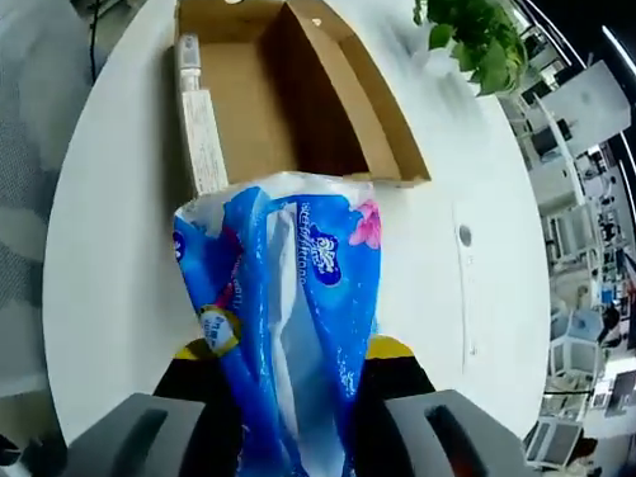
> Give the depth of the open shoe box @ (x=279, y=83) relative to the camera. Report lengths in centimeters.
32.7 cm
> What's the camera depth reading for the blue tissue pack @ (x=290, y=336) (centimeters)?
7.5 cm
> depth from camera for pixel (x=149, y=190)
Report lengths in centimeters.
22.9 cm
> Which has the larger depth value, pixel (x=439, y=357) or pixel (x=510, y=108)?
pixel (x=510, y=108)
